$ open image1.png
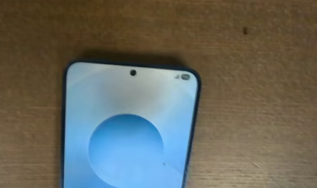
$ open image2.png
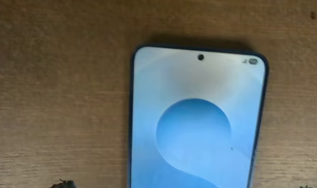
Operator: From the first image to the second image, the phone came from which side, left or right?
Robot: left
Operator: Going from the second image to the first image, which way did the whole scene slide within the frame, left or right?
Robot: left
